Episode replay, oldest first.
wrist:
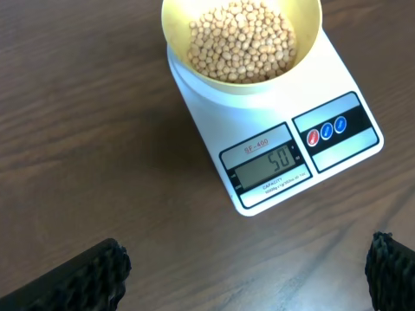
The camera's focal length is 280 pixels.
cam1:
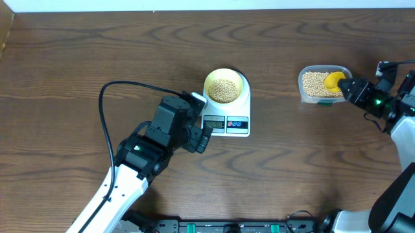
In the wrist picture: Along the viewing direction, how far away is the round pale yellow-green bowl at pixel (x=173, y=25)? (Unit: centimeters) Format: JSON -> {"result_cm": 21.4}
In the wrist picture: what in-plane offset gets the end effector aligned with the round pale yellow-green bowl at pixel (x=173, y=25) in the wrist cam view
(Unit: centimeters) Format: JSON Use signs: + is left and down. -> {"left_cm": 5.8, "down_cm": -6.8}
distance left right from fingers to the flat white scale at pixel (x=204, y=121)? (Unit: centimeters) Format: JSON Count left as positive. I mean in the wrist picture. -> {"left_cm": 4.0}
